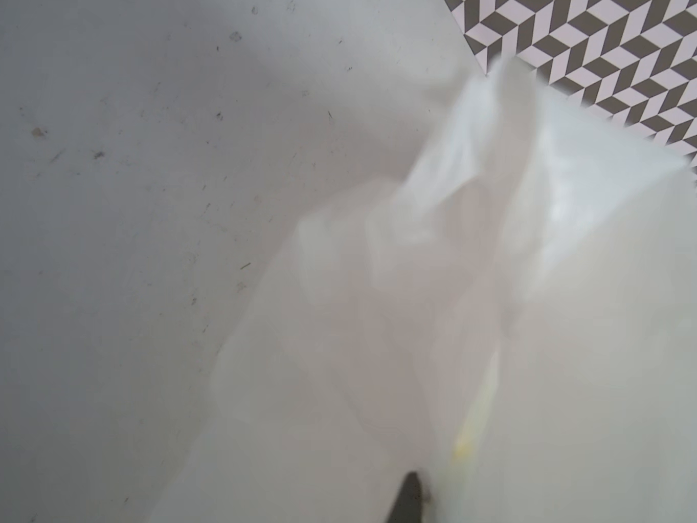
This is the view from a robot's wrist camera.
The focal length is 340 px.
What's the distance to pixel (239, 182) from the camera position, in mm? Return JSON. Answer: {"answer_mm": 195}
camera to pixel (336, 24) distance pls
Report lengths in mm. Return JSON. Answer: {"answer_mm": 266}
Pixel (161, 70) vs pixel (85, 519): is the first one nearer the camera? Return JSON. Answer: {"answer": false}
